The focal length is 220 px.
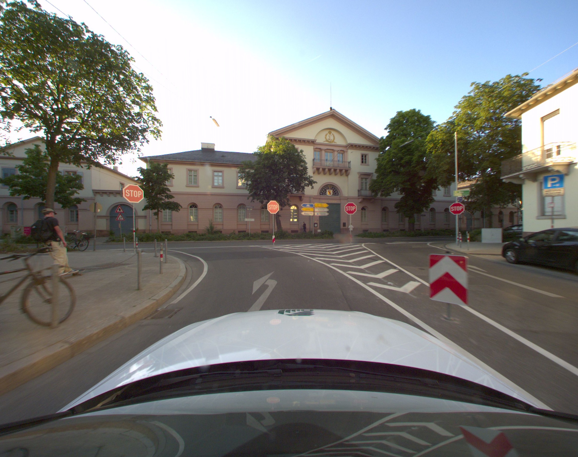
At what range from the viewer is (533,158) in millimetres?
12577

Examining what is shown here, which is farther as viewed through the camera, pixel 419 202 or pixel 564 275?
pixel 419 202

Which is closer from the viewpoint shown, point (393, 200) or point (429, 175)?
point (429, 175)

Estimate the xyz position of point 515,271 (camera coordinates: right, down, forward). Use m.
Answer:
(7.33, 1.43, 7.11)

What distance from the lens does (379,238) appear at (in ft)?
78.7

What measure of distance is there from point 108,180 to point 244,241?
2230 cm

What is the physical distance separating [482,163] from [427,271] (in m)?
18.0

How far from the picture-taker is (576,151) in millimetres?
10485

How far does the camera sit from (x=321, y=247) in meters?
14.6

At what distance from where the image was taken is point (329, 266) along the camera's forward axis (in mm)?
7819

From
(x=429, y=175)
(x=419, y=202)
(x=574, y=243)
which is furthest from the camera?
(x=419, y=202)

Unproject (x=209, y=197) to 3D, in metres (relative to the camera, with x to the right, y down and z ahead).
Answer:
(-10.80, -3.81, 27.90)

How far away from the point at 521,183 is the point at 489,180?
615cm

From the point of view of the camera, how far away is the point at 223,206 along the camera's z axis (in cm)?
2831

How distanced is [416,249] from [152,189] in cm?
2364

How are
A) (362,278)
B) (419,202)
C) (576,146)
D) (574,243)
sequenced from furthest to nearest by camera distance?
(419,202) → (576,146) → (574,243) → (362,278)

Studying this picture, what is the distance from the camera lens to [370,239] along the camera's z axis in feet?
73.5

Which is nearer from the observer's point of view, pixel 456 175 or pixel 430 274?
pixel 430 274

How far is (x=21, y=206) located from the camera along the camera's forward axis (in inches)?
921

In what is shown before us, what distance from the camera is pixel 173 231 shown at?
26.9m

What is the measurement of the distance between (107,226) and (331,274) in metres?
30.1

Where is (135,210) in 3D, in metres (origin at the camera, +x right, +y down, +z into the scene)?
(-19.13, -2.01, 26.31)

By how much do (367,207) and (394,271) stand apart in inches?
1085
